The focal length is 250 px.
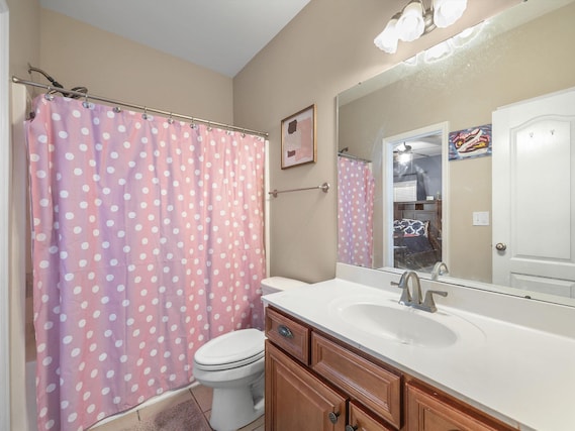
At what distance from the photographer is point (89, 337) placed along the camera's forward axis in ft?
4.77

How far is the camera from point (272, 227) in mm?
2104

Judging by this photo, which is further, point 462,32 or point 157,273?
point 157,273

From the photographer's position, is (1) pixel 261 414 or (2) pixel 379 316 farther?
(1) pixel 261 414

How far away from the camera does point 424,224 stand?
3.72ft

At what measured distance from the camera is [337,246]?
1521 mm

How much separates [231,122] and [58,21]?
1346 mm

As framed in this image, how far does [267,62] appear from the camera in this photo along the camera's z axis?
6.84ft

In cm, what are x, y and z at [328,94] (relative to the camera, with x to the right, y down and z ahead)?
(26, -75, 155)

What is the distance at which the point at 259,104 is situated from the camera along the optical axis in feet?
7.21

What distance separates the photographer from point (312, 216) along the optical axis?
1.69 m

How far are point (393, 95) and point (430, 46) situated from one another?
0.24 meters

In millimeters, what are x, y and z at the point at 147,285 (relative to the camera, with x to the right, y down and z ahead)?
(-859, 430, 1617)

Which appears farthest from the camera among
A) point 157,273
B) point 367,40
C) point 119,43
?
point 119,43

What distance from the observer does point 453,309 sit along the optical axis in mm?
993

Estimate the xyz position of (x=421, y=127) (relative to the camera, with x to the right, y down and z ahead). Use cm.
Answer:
(63, -41, 115)

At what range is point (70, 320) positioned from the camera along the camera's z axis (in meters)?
1.39

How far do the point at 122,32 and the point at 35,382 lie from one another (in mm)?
2338

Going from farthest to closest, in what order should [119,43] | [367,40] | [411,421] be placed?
[119,43], [367,40], [411,421]

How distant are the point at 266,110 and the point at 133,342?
1881 mm

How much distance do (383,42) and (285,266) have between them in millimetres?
1509

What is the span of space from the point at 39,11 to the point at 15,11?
0.75 meters

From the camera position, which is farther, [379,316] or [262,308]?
[262,308]
